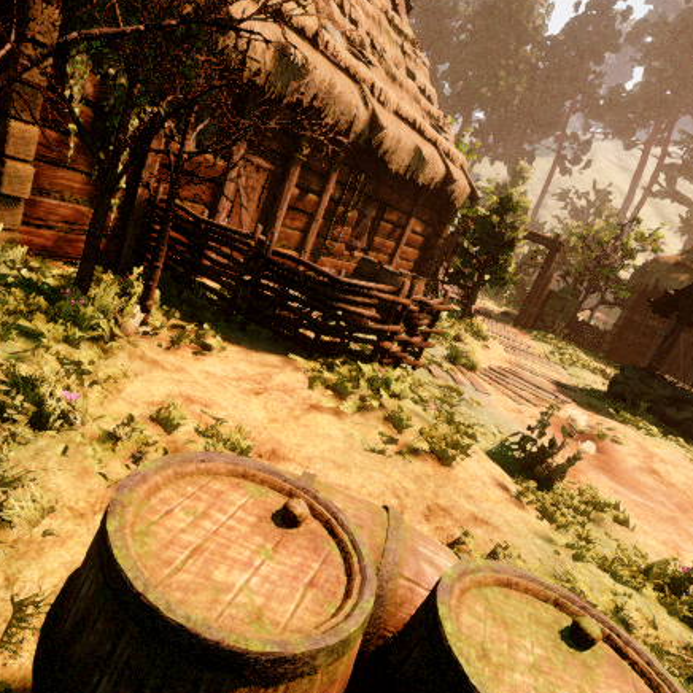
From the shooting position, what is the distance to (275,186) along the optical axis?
28.7ft

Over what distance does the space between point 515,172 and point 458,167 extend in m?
30.3

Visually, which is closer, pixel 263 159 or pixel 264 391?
pixel 264 391

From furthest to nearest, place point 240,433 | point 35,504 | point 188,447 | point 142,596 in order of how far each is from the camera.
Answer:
point 240,433 → point 188,447 → point 35,504 → point 142,596

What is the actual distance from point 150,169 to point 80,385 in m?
3.92

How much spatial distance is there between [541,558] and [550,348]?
14.4 metres

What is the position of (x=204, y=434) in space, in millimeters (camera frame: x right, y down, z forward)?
(-1004, 616, 3463)

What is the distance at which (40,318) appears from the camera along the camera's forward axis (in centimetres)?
407

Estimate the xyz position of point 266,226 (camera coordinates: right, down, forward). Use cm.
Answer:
(-146, -212, 891)

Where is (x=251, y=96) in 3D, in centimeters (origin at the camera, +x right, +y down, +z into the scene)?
(-139, -360, 723)

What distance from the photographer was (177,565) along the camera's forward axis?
1.02 meters

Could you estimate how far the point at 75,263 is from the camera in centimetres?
619

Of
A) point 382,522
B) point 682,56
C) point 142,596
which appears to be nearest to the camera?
point 142,596

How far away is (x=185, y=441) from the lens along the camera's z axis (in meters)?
3.34

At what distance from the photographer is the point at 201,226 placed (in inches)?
241

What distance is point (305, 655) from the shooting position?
92cm

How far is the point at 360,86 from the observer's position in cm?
929

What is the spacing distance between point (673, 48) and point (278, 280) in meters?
69.8

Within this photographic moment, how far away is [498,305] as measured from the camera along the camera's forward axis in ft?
90.5

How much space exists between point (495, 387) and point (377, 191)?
5.10 metres

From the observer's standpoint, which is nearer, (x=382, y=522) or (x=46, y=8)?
(x=382, y=522)

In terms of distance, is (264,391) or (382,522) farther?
(264,391)

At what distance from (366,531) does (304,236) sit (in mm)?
8536
